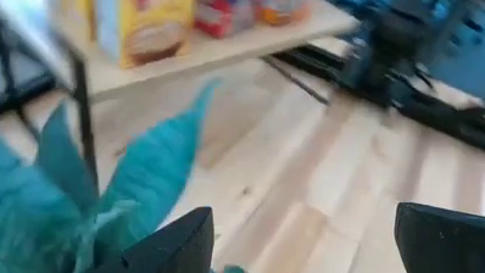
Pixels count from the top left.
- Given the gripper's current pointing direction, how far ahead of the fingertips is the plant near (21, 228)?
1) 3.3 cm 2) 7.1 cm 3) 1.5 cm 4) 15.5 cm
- 2
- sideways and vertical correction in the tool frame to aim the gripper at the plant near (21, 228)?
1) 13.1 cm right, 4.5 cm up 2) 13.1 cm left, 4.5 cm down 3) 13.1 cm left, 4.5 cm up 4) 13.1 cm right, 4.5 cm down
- 2
